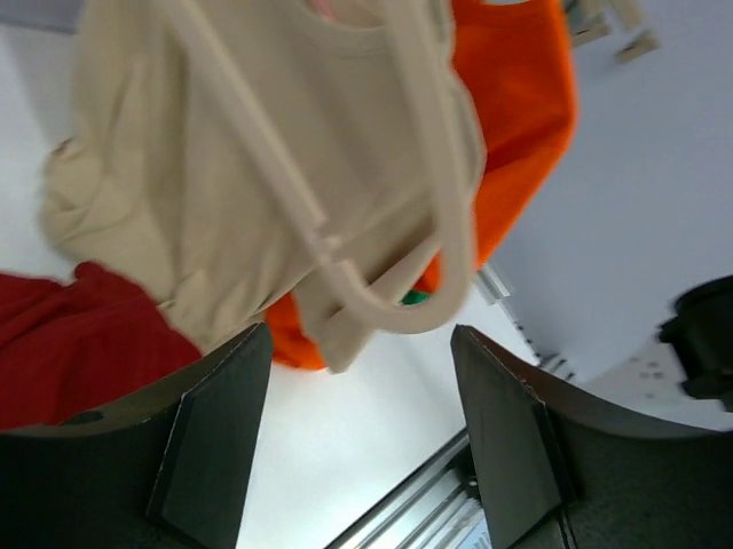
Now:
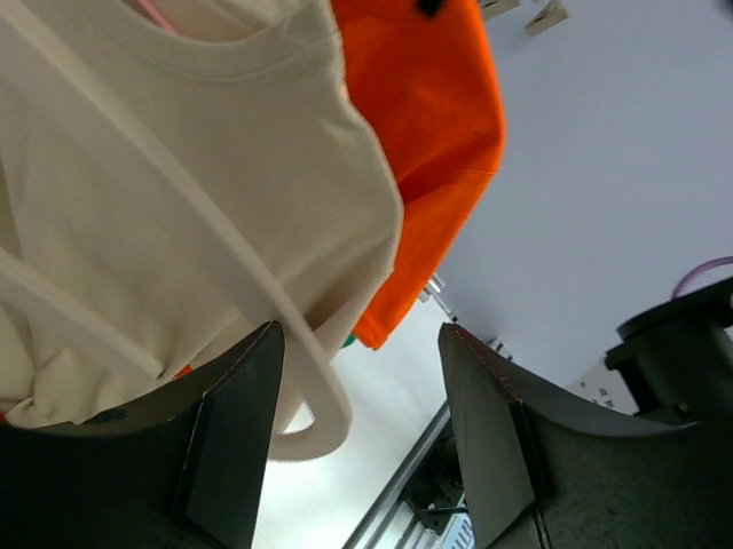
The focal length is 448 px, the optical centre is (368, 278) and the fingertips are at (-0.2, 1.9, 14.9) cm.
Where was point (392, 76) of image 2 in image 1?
[486, 71]
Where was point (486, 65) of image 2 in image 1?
[564, 62]
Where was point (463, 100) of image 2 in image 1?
[542, 90]
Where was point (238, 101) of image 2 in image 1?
[372, 70]
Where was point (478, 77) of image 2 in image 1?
[557, 72]
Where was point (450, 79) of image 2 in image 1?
[533, 73]
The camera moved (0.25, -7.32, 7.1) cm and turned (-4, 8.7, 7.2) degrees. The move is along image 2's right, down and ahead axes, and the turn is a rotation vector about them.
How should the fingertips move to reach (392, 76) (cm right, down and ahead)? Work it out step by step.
In image 1: (486, 71)
Lens distortion: small
With the camera's turn undone = (486, 71) rotated by (4, -8.7, -7.2) degrees = (390, 28)
Parallax in y = 28 - 76 = -48 px
Pixels from centre = 28 - 278 = -250 px
Depth = (focal length * move down - pixels from centre * move ahead) / parallax = (448 * (-7.32) - (-250) * 7.1) / (-48) = (-3279.36 - (-1775)) / (-48) = -1504.36 / (-48) = 31.3 cm
Right of the camera = (x - centre x) * depth / focal length = (392 - 368) * 31.3 / 448 = 1.7 cm
Down from the camera = (y - centre y) * depth / focal length = (76 - 278) * 31.3 / 448 = -14.1 cm
From the fingertips = (right, down, depth) - fingertips = (1.7, -14.1, 31.3) - (-0.2, 1.9, 14.9) = (1.9, -16.0, 16.4) cm
Is that point where the fingertips would close? no
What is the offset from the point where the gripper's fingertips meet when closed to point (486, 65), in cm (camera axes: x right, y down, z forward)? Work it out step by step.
In image 1: (564, 62)
Lens distortion: small
With the camera's turn undone = (564, 62) rotated by (4, -8.7, -7.2) degrees = (464, 15)
Parallax in y = 15 - 65 = -50 px
Pixels from centre = 15 - 278 = -263 px
Depth = (focal length * move down - pixels from centre * move ahead) / parallax = (448 * (-7.32) - (-263) * 7.1) / (-50) = (-3279.36 - (-1867.3)) / (-50) = -1412.06 / (-50) = 28.2 cm
Right of the camera ≈ 7.5 cm
Down from the camera ≈ -13.6 cm
From the fingertips = (right, down, depth) - fingertips = (7.5, -13.6, 28.2) - (-0.2, 1.9, 14.9) = (7.7, -15.5, 13.3) cm
Is that point where the fingertips would close? no
